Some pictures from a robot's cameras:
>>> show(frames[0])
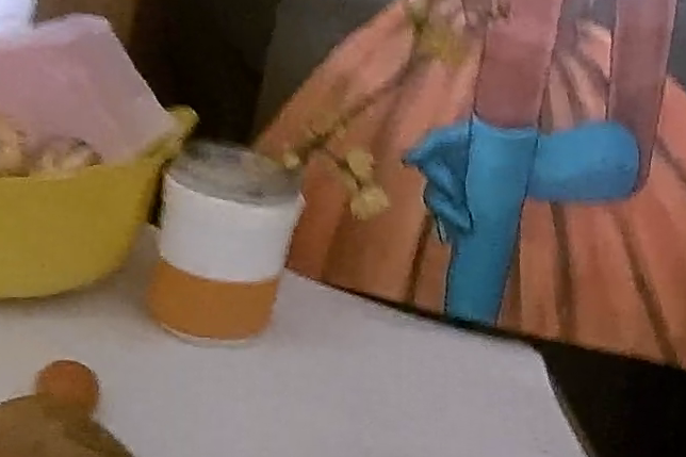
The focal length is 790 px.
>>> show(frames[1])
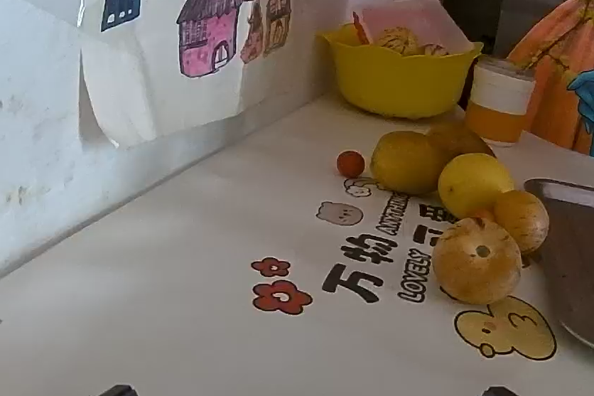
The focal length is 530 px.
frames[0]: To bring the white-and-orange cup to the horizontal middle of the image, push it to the right.
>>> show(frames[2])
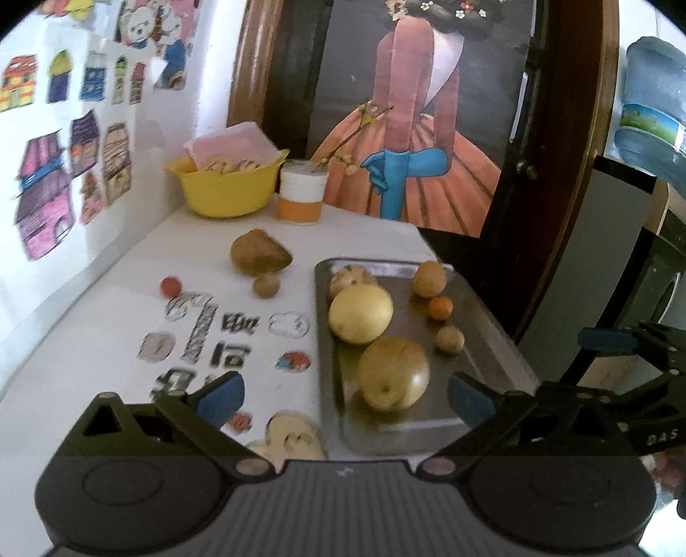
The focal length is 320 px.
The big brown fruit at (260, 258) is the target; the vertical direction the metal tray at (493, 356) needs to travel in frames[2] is up.
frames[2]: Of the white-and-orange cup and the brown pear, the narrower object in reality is the brown pear.
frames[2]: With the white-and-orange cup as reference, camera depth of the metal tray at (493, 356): closer.
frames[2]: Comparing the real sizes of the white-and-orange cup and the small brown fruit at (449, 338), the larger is the white-and-orange cup.
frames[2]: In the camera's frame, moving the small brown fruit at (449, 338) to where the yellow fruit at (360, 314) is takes 0.09 meters to the left, 0.03 meters up and 0.02 meters back.
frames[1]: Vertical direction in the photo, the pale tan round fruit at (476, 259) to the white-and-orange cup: up.
